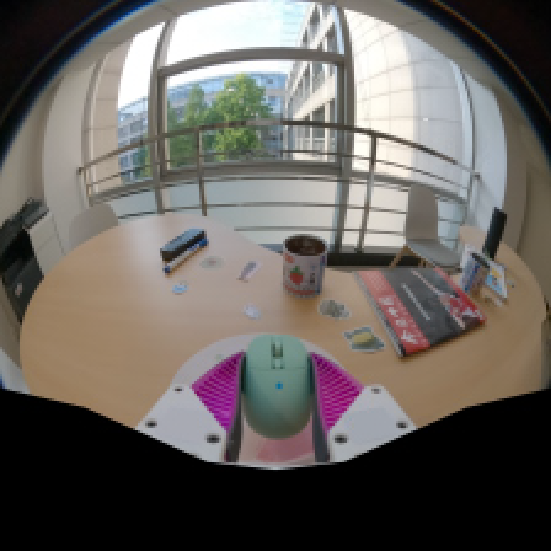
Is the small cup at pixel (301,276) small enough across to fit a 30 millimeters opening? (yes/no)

no

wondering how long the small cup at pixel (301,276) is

106 millimeters

